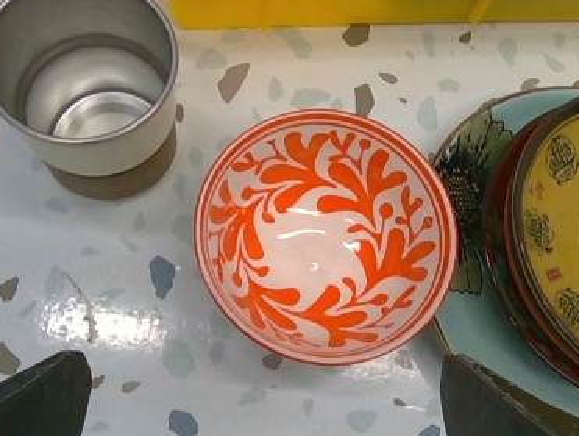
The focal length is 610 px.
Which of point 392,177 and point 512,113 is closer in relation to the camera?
point 392,177

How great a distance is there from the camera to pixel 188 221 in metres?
0.316

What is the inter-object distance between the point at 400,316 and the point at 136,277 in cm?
13.1

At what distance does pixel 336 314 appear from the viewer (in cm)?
28.9

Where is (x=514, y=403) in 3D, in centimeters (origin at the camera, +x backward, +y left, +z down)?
(-10.3, -3.9, 3.2)

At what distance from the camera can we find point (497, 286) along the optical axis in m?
0.281

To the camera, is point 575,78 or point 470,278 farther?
point 575,78

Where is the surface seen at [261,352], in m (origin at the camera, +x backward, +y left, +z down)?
(-0.298, 0.014, 0.067)

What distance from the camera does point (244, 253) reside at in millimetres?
292

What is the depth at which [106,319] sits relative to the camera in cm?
29.5

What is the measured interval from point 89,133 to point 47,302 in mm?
91

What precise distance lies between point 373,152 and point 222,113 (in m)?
0.095

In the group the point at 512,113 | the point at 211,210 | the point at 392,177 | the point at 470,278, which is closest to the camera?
the point at 211,210

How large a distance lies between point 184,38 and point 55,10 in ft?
0.295

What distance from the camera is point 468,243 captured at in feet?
1.040

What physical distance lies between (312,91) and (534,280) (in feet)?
0.528

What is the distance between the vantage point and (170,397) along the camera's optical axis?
0.939 ft

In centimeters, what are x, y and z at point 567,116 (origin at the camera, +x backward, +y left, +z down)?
(-29.7, -13.5, -4.9)

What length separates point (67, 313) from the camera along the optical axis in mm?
294

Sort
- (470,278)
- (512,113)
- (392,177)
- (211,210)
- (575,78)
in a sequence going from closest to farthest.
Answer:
1. (211,210)
2. (392,177)
3. (470,278)
4. (512,113)
5. (575,78)

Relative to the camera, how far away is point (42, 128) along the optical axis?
0.310m

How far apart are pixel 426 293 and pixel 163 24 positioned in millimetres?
159
